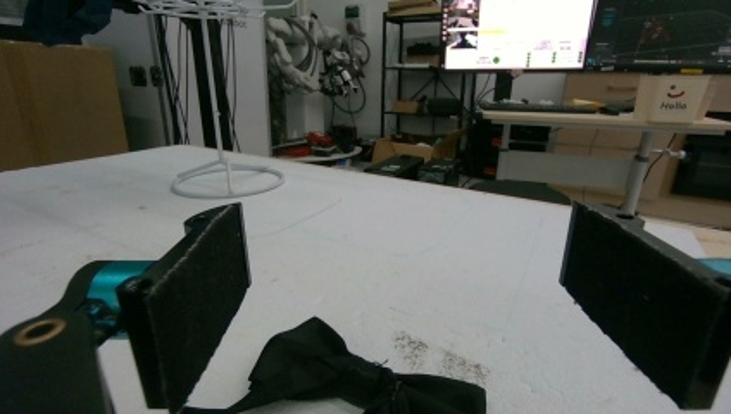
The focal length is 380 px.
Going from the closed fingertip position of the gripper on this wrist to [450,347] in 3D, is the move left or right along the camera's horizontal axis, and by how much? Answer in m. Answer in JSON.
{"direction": "right", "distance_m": 0.036}

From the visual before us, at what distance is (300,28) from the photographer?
2.899 m

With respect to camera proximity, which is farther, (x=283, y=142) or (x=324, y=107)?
(x=324, y=107)

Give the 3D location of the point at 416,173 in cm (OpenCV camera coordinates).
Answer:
(25.6, -16.5, 188.7)

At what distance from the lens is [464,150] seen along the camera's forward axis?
290.5cm

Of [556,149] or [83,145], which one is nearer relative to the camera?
[83,145]

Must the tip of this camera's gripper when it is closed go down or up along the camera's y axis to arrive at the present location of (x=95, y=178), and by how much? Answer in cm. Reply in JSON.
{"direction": "up", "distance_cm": 4.4}

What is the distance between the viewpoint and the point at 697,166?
2.014 metres

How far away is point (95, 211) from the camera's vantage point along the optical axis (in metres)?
0.384

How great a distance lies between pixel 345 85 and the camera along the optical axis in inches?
119.46

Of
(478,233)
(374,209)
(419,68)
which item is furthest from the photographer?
(419,68)

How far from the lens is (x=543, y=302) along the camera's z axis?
0.776 feet

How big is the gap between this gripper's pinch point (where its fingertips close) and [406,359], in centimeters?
10.4

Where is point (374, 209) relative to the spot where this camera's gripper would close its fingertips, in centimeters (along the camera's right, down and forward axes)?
(0.1, -0.3, 28.3)

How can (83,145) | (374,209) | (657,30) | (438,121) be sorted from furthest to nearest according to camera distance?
(438,121)
(83,145)
(657,30)
(374,209)

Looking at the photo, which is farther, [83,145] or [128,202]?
[83,145]

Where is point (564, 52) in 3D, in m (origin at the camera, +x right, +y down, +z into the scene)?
(0.843, -0.650, 1.575)

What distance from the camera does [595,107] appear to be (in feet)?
4.795

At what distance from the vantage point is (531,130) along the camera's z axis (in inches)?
100.50

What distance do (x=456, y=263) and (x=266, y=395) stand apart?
174mm

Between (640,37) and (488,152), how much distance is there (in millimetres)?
1352

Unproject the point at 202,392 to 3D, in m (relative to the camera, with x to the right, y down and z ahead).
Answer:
(-0.073, 0.084, 0.167)

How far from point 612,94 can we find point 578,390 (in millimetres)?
2474

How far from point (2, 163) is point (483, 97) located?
3007 mm

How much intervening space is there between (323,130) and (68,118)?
6.357ft

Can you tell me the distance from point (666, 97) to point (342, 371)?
4.873 feet

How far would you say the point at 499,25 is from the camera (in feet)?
5.235
